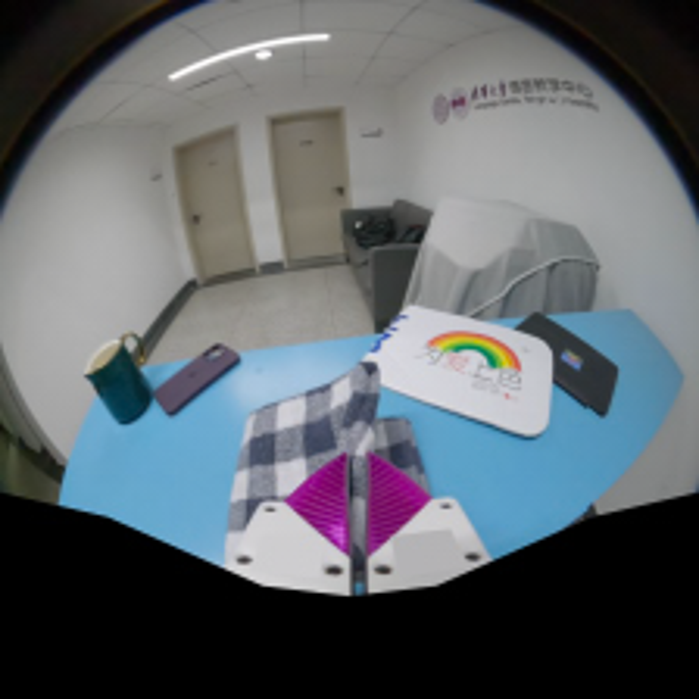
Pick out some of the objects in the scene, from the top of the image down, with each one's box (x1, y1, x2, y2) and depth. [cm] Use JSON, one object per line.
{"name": "beige door", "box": [271, 112, 350, 262], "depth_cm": 285.4}
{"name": "beige door", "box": [178, 131, 256, 281], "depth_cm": 296.8}
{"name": "gray sofa", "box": [340, 200, 431, 331], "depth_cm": 166.6}
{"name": "gray fabric cover", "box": [403, 200, 599, 318], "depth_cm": 71.5}
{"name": "black bag", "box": [356, 218, 393, 250], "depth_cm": 248.8}
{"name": "black bag", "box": [396, 225, 428, 243], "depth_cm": 201.3}
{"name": "purple smartphone", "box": [153, 343, 240, 415], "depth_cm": 43.6}

